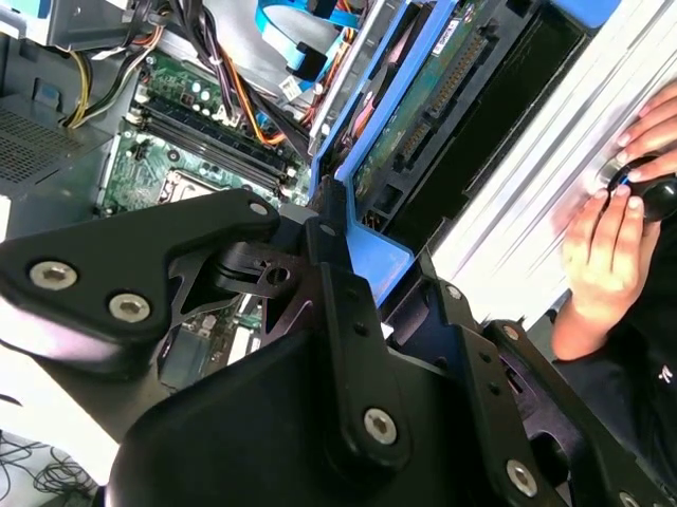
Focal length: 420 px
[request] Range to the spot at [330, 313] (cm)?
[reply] Close to 8.2 cm.
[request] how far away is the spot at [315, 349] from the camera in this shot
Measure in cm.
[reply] 8.0 cm, roughly.
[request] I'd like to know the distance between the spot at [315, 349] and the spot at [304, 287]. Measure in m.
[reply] About 0.021 m apart.
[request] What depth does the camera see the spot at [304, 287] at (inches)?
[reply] 3.9 in.
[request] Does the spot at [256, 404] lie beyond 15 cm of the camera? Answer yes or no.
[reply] no
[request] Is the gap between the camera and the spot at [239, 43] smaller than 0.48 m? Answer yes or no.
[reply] yes
